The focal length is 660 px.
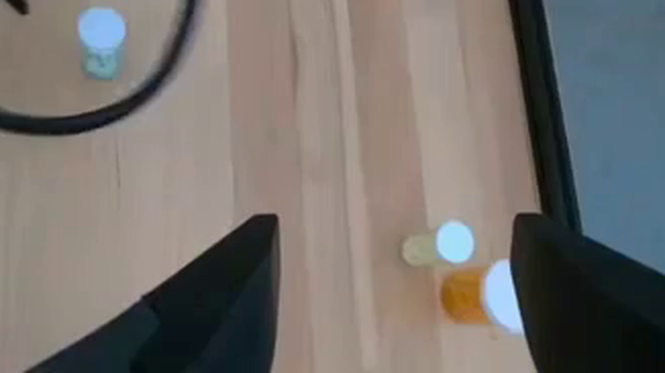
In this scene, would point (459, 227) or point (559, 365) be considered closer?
point (559, 365)

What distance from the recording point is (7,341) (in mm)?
388

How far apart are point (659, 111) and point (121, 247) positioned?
1.619 m

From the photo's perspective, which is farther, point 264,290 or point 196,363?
point 264,290

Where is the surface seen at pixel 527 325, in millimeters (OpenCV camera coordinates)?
(29, 21, 101)

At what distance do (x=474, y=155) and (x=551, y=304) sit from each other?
1.413ft

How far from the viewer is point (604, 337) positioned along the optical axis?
0.263 ft

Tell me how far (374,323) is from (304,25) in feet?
0.724

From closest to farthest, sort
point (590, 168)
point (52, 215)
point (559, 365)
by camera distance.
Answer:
point (559, 365) → point (52, 215) → point (590, 168)

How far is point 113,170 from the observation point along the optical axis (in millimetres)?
424

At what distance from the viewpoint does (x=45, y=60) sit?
42.2 centimetres

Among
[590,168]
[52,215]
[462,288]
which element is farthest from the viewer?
[590,168]

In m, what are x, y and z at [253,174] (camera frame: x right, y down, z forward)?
(-0.054, -0.009, 0.454)

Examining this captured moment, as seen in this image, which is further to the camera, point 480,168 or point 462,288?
point 480,168

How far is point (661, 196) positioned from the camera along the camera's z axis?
5.372 feet

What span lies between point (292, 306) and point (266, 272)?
361 mm

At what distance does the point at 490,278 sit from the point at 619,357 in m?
0.355

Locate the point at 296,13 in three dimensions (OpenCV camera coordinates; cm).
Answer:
(-2.7, -13.0, 48.8)

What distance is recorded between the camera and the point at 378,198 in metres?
0.481

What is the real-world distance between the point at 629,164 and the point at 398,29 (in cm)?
129.9

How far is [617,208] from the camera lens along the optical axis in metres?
1.583

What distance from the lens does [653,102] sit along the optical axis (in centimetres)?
169.2

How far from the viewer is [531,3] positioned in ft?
1.775
